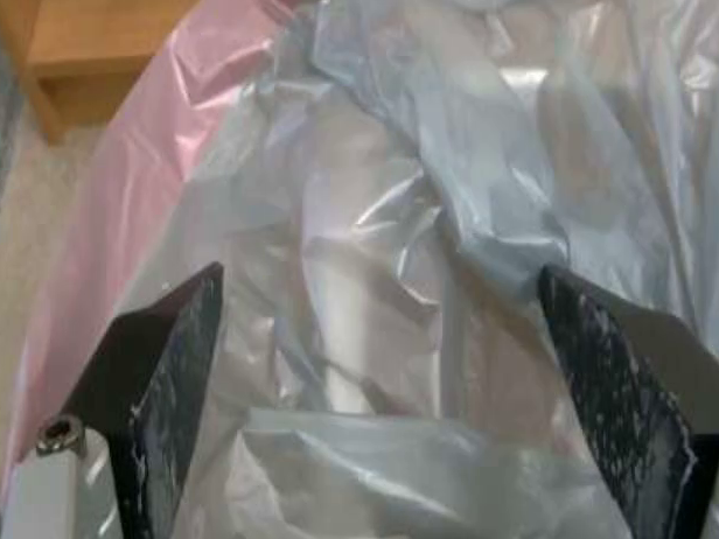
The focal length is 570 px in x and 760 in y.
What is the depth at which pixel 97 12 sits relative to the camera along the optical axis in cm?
46.4

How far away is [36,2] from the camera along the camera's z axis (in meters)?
0.45

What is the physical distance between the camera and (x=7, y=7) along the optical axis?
409 millimetres

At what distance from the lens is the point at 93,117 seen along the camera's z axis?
1.614ft

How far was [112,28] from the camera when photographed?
18.01 inches
